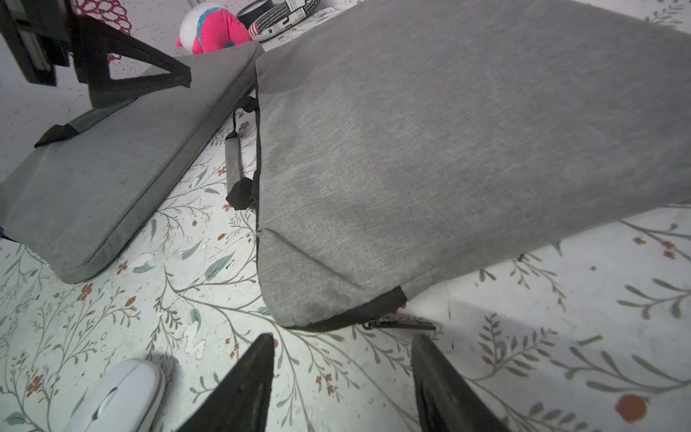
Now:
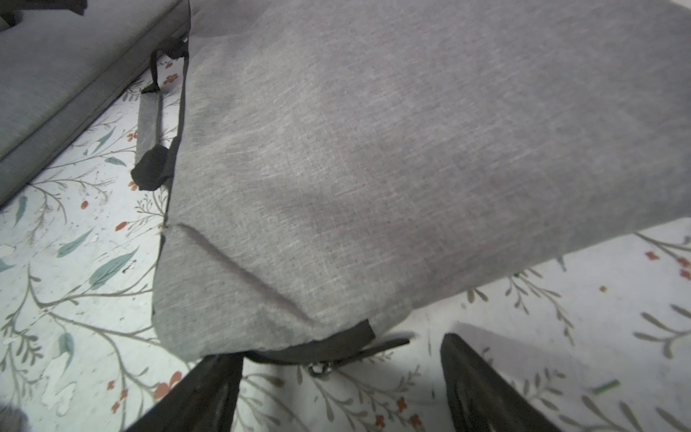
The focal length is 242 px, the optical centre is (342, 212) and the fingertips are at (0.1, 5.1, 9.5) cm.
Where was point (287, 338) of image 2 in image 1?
[347, 302]
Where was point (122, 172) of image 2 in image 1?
[217, 199]
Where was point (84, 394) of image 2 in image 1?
[211, 347]
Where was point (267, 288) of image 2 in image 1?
[331, 268]
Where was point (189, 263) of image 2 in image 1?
[279, 254]
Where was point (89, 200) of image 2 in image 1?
[197, 219]
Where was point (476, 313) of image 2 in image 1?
[486, 289]
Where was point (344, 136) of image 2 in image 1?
[379, 162]
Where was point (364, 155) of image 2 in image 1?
[394, 175]
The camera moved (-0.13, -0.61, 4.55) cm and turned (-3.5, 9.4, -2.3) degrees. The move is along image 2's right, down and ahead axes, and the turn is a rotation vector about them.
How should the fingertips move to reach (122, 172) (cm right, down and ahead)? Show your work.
Same point in image 1: (217, 199)
Lens distortion: small
Without the rotation = (217, 199) rotated by (3.5, -9.4, 2.3) degrees = (162, 175)
Shift in x = 162 - 122 = 40 px
Pixels from centre = 162 - 342 = -180 px
Depth = (focal length · move right - pixels from centre · move ahead) / shift = (242 · (-0.13) - (-180) · 4.55) / 40 = (-31.46 - (-819)) / 40 = 787.54 / 40 = 19.7 cm
Right of the camera ≈ -18.0 cm
Down from the camera ≈ -3.0 cm
From the fingertips = (right, down, depth) - fingertips = (-18.0, -3.0, 19.7) - (0.1, 5.1, 9.5) = (-18.1, -8.1, 10.2) cm
Between the fingers? no
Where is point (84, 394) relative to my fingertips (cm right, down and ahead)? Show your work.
Same point in image 1: (211, 347)
Lens distortion: small
Without the rotation = (211, 347) rotated by (3.5, -9.4, 2.3) degrees = (154, 335)
Shift in x = 154 - 84 = 70 px
Pixels from centre = 154 - 342 = -188 px
Depth = (focal length · move right - pixels from centre · move ahead) / shift = (242 · (-0.13) - (-188) · 4.55) / 70 = (-31.46 - (-855.4)) / 70 = 823.94 / 70 = 11.8 cm
Right of the camera ≈ -12.6 cm
Down from the camera ≈ 8.3 cm
From the fingertips = (right, down, depth) - fingertips = (-12.6, 8.3, 11.8) - (0.1, 5.1, 9.5) = (-12.7, 3.2, 2.3) cm
Between the fingers? no
